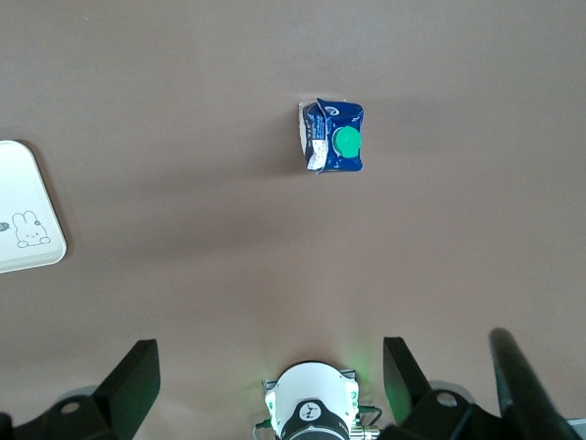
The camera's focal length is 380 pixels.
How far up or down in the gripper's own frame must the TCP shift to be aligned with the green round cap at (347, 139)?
102 mm up
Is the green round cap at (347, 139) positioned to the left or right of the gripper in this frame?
Right
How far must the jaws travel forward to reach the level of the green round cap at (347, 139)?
277 mm
